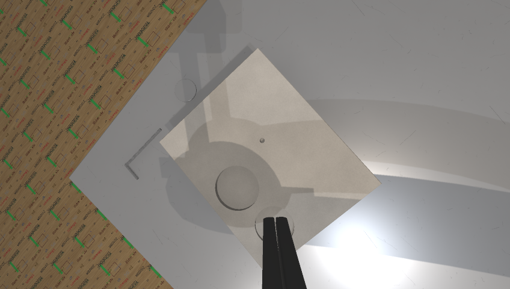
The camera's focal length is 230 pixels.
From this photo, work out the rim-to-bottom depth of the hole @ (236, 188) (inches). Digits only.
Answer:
0.2
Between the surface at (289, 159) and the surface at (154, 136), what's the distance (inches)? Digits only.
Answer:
6.2
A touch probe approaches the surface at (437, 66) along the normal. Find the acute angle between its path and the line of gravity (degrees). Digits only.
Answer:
0
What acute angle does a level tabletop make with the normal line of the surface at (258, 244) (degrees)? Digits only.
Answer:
90
